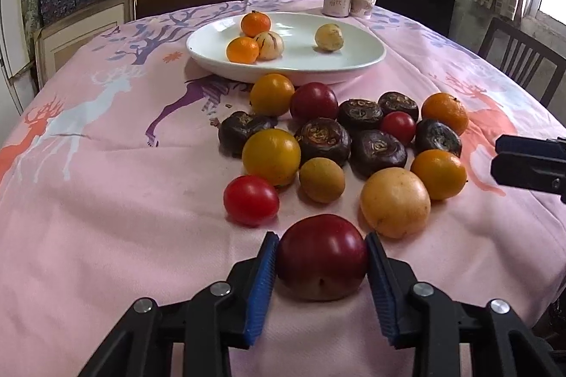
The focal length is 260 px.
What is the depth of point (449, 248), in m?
0.14
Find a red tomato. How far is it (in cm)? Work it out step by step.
Position in the image: (252, 201)
Edges: (239, 177), (262, 223)
Size in pixels = sqrt((262 - 239)^2 + (223 - 177)^2) = 51 px
Real size: about 2.8 cm
Distance from the camera = focal length * real size / size in pixels = 260 * 2.8 / 51 = 14.3 cm
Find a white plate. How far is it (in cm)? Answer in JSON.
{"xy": [302, 70], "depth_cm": 21.9}
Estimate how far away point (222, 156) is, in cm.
18.4
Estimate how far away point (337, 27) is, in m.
0.31
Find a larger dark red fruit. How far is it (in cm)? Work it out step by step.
Position in the image: (323, 251)
Edges: (276, 257), (367, 257)
Size in pixels = 367 - 276 = 91 px
Real size: about 3.8 cm
Distance from the camera = focal length * real size / size in pixels = 260 * 3.8 / 91 = 10.9 cm
